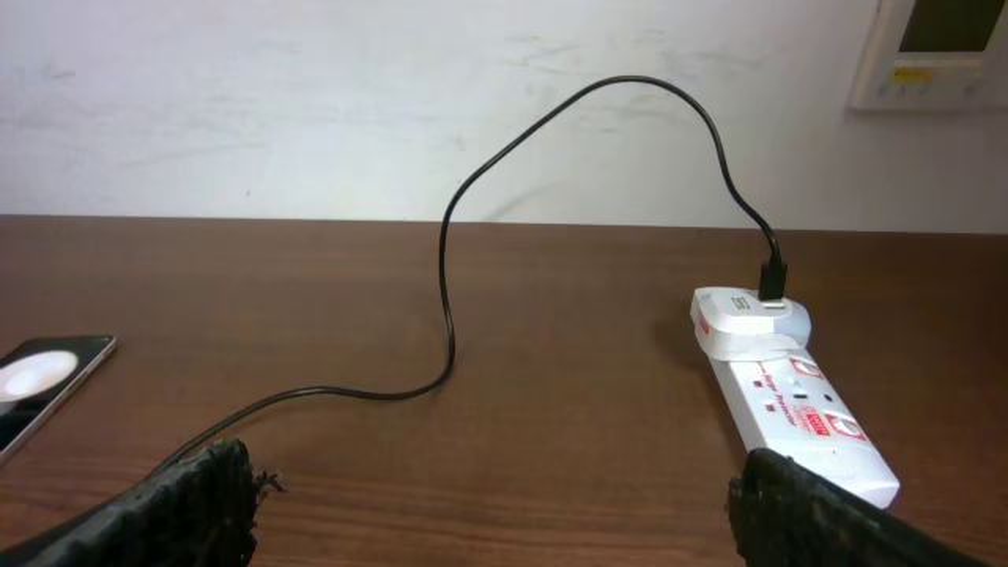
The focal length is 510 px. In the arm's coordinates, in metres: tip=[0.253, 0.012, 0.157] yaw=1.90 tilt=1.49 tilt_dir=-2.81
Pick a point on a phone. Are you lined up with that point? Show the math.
Phone: pixel (48, 367)
Going straight down, the gripper lands: below the image
Gap right in the image ≈ -0.344 m
Gap up in the image ≈ 0.231 m
Image right, in the arm's axes = (cos(yaw), sin(yaw)) = (cos(1.90), sin(1.90)) = (-0.323, 0.946)
Image up, in the arm's axes = (-sin(yaw), cos(yaw)) = (-0.946, -0.323)
Move = gap right · image right + gap up · image up = -0.344 · (-0.323, 0.946) + 0.231 · (-0.946, -0.323) = (-0.107, -0.400) m
New position = tip + move = (0.253, 0.012) + (-0.107, -0.400) = (0.146, -0.388) m
Distance to move = √((-0.107)² + (-0.400)²) = 0.414 m
Lined up (within 0.02 m)? 0.414 ≥ 0.02, so no
